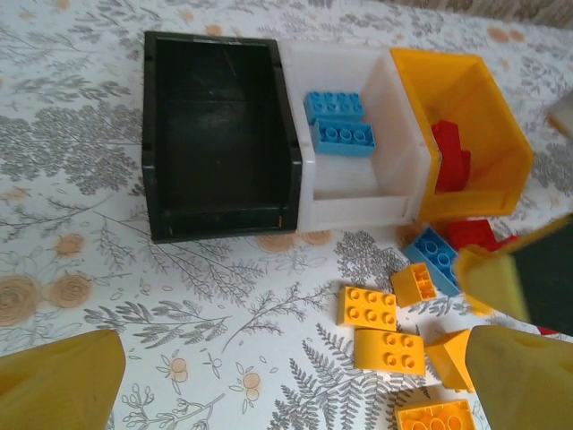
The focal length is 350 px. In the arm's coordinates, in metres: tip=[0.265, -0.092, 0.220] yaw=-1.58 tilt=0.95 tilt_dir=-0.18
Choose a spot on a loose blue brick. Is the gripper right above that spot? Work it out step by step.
Loose blue brick: pixel (434, 255)
Where the gripper would land: (235, 379)
Offset right in the image ≈ 0.186 m
Offset up in the image ≈ 0.109 m
Image right, in the arm's axes = (cos(yaw), sin(yaw)) = (cos(-1.58), sin(-1.58)) = (-0.009, -1.000)
Image up, in the arm's axes = (-sin(yaw), cos(yaw)) = (1.000, -0.009)
Move = offset right × image right + offset up × image up = 0.186 × (-0.009, -1.000) + 0.109 × (1.000, -0.009) = (0.107, -0.187) m
Target = tip + move = (0.265, -0.092) + (0.107, -0.187) = (0.372, -0.279) m
Length of the move = √(0.107² + (-0.187)²) = 0.215 m
Lined up (within 0.02 m)? 0.215 ≥ 0.02, so no
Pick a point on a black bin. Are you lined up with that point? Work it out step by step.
Black bin: pixel (215, 134)
Where the gripper would land: (235, 379)
Offset right in the image ≈ -0.035 m
Offset up in the image ≈ 0.231 m
Image right, in the arm's axes = (cos(yaw), sin(yaw)) = (cos(-1.58), sin(-1.58)) = (-0.009, -1.000)
Image up, in the arm's axes = (-sin(yaw), cos(yaw)) = (1.000, -0.009)
Move = offset right × image right + offset up × image up = -0.035 × (-0.009, -1.000) + 0.231 × (1.000, -0.009) = (0.231, 0.033) m
Target = tip + move = (0.265, -0.092) + (0.231, 0.033) = (0.496, -0.059) m
Length of the move = √(0.231² + 0.033²) = 0.233 m
Lined up (within 0.02 m)? 0.233 ≥ 0.02, so no
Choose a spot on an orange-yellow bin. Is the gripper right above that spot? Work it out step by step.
Orange-yellow bin: pixel (483, 125)
Where the gripper would land: (235, 379)
Offset right in the image ≈ 0.254 m
Offset up in the image ≈ 0.251 m
Image right, in the arm's axes = (cos(yaw), sin(yaw)) = (cos(-1.58), sin(-1.58)) = (-0.009, -1.000)
Image up, in the arm's axes = (-sin(yaw), cos(yaw)) = (1.000, -0.009)
Move = offset right × image right + offset up × image up = 0.254 × (-0.009, -1.000) + 0.251 × (1.000, -0.009) = (0.249, -0.256) m
Target = tip + move = (0.265, -0.092) + (0.249, -0.256) = (0.514, -0.348) m
Length of the move = √(0.249² + (-0.256)²) = 0.357 m
Lined up (within 0.02 m)? 0.357 ≥ 0.02, so no
